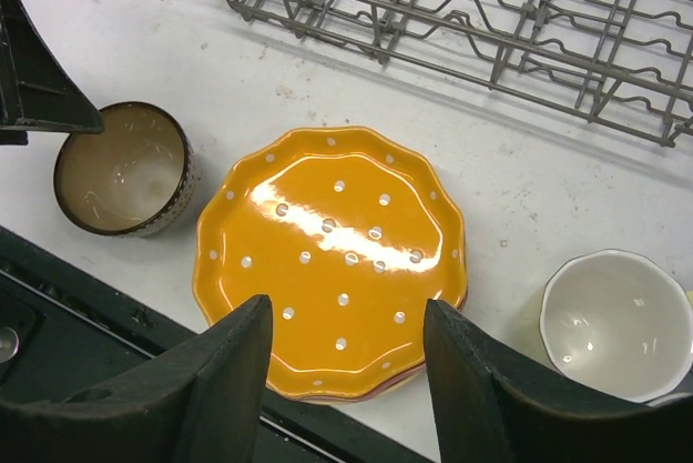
**If the gripper's lateral error is its position minus the pale mug at (619, 309)'s, with leftward positive in the camera view, is that error negative or positive?
[A] positive
[B] negative**
[A]

**Relative to the gripper, which way, right or left in the camera view, is the pale mug at (619, 309)'s sideways misalignment?
[A] right
[B] left**
[A]

